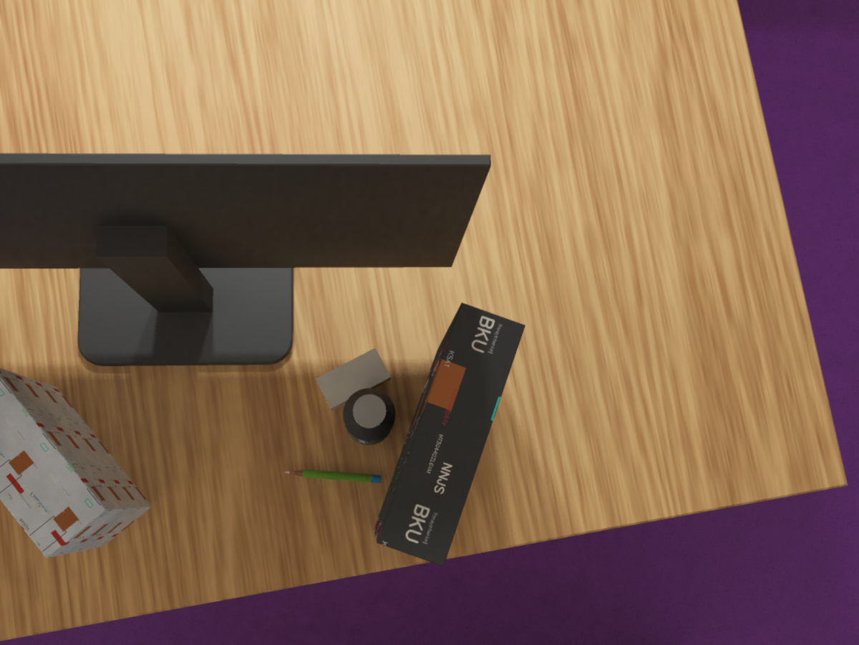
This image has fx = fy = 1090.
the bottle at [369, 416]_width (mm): 49
